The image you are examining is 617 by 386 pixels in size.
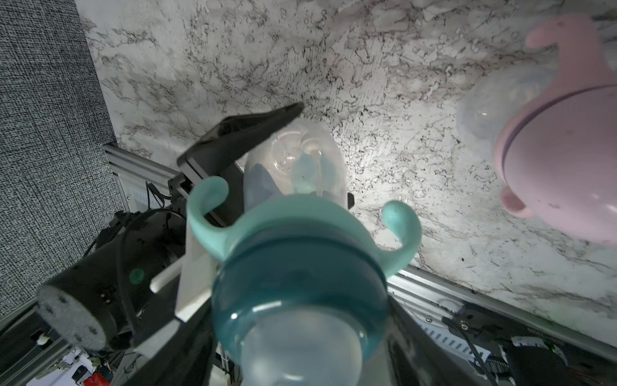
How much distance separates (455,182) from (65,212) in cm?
80.7

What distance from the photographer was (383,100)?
0.876 ft

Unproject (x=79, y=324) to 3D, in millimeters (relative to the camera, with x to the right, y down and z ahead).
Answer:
(-162, 94, 158)

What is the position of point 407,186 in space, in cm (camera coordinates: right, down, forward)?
(14.8, -0.2, 29.9)

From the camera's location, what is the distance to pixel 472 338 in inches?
14.19

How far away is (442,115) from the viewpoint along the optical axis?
0.251 metres

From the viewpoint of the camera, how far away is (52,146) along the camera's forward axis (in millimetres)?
465

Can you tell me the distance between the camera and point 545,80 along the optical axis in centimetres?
20.9

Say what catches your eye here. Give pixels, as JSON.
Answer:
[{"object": "teal nipple collar", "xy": [301, 301]}, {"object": "mint handle ring", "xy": [301, 207]}]

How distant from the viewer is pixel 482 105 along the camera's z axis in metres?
0.234

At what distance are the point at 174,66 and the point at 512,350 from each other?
0.658m

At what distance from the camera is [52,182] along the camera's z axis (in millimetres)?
482

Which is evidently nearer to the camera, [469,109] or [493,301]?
[469,109]

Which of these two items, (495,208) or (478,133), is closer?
(478,133)

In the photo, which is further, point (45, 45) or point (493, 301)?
point (45, 45)

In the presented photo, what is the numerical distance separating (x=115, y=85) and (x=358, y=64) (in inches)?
18.52

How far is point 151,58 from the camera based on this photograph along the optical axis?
0.366 meters

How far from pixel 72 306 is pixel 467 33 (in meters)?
0.401
